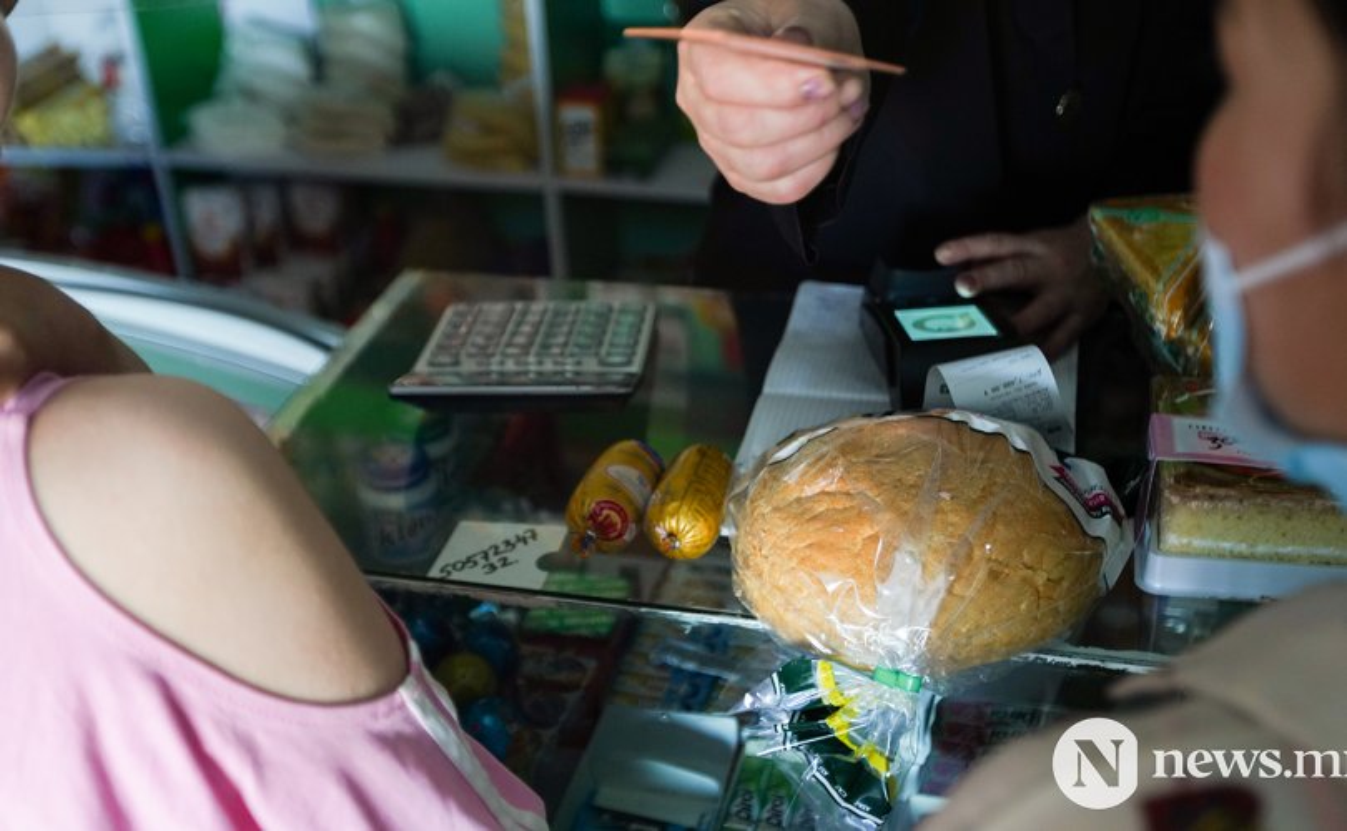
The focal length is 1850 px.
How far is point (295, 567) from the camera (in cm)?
81.0
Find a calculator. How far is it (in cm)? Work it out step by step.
Location: (532, 349)
Edges: (393, 383), (652, 333)
Apparent size = √((652 − 393)² + (383 − 333)²) = 264 px
Physical size ≈ 17.7 cm
Depth = focal length × physical size / apparent size = 1850 × 17.7 / 264 = 124.0 cm
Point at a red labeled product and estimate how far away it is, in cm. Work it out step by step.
Location: (612, 497)
Edges: (581, 554), (644, 444)
Apparent size = √((644 − 581)² + (554 − 444)²) = 127 px
Physical size ≈ 7.3 cm
Depth = focal length × physical size / apparent size = 1850 × 7.3 / 127 = 106.3 cm
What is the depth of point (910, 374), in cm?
109.9
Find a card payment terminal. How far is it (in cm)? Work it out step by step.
Location: (925, 328)
Edges: (862, 329), (1010, 326)
Apparent size = √((1010 − 862)² + (329 − 326)²) = 148 px
Physical size ≈ 9.1 cm
Depth = focal length × physical size / apparent size = 1850 × 9.1 / 148 = 113.8 cm
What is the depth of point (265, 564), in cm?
80.3
